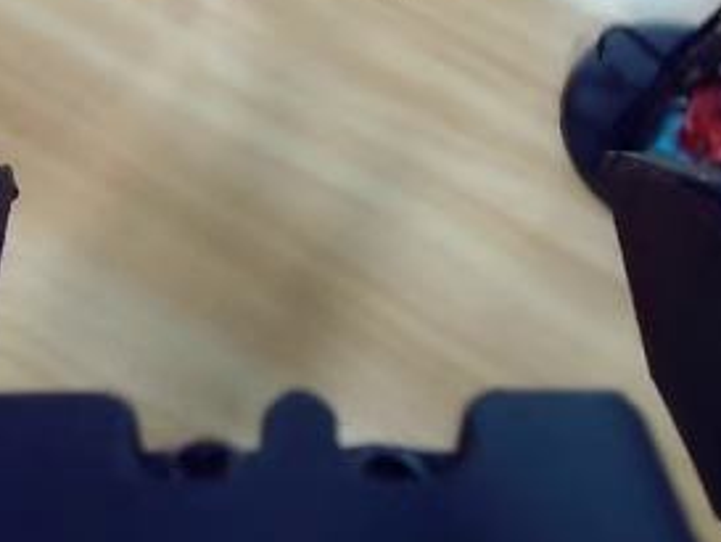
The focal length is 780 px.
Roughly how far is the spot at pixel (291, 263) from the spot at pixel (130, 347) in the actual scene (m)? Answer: It's about 0.077 m.
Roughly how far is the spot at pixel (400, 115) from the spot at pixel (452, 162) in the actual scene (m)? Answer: It's about 0.033 m.
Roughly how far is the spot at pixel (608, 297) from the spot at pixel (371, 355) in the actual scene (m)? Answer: It's about 0.112 m.
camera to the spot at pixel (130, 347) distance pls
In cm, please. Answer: The camera is 32.5 cm from the spot at pixel (130, 347).
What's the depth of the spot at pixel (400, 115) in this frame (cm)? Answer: 36.9 cm.
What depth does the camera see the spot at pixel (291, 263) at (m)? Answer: 0.344 m, roughly.
